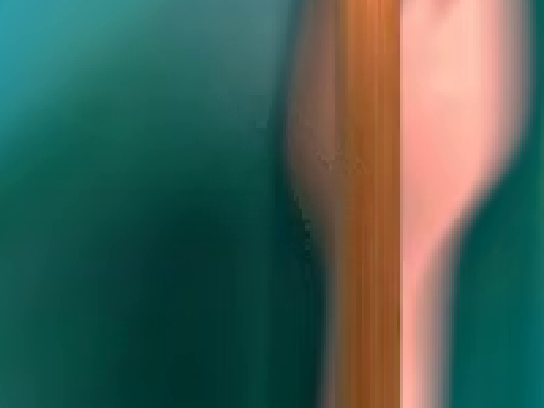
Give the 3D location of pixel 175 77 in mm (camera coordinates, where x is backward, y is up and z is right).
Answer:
(-122, 17, -13)

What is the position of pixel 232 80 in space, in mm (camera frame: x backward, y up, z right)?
(-122, 17, -5)

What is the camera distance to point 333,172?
0.401ft

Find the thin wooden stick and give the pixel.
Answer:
[371, 63]

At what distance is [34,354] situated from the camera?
0.12 m

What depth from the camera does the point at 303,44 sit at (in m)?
0.12

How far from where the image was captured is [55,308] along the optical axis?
0.12m

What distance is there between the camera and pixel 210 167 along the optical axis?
4.82 inches

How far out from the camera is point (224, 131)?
0.12 meters

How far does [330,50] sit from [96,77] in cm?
3.2

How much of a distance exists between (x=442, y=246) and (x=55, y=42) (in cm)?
5.9

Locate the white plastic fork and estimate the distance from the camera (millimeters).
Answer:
[461,82], 121 millimeters

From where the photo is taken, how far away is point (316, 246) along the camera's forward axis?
122 millimetres

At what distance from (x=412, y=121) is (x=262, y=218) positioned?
0.081ft

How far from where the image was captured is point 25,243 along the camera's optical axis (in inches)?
4.85

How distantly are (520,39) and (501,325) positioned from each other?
1.59 inches
